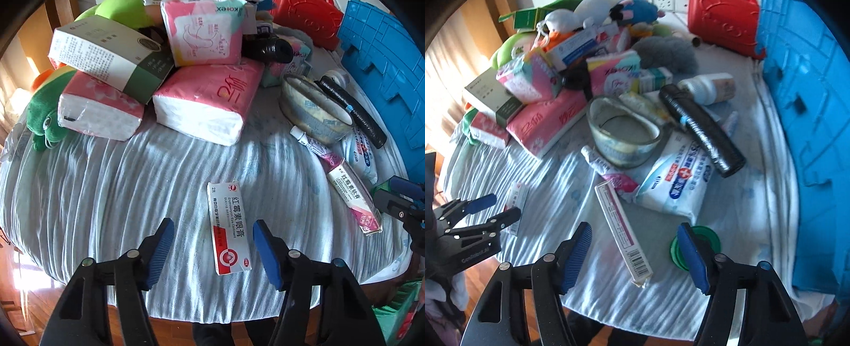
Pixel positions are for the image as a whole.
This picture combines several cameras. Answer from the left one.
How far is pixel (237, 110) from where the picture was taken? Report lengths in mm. 118
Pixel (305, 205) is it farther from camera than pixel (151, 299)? yes
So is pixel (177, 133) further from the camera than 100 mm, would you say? yes
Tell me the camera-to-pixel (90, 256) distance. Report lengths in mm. 119
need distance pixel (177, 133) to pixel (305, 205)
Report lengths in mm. 156
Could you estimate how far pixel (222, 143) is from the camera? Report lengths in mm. 159
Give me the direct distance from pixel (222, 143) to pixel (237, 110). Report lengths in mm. 45
